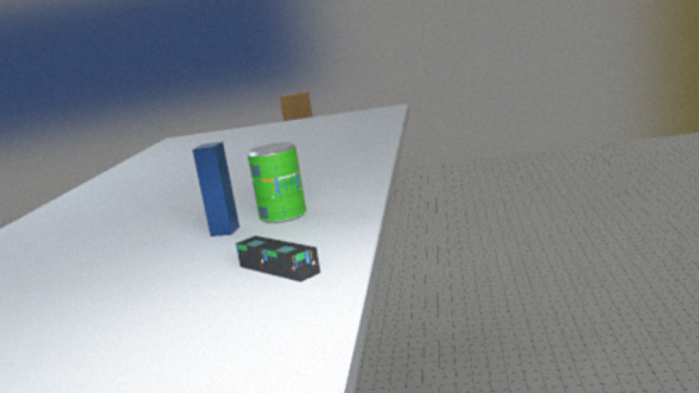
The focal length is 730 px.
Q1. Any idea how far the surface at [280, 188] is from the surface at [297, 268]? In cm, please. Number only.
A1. 26.9

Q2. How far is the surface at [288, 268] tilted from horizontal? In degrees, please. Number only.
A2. 90

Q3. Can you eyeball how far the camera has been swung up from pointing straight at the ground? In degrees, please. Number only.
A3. 76

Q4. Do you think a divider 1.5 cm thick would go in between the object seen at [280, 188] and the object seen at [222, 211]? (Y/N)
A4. Y

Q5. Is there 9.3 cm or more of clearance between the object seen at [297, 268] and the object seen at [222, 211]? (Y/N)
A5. Y

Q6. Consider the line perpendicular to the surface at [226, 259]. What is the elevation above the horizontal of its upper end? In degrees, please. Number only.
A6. 90

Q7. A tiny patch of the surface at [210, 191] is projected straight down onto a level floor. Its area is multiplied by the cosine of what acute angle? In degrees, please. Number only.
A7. 90

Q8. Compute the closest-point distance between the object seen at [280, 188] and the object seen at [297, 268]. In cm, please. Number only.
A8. 15.8

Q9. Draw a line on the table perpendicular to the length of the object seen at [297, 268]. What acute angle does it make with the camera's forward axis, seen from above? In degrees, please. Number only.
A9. 45

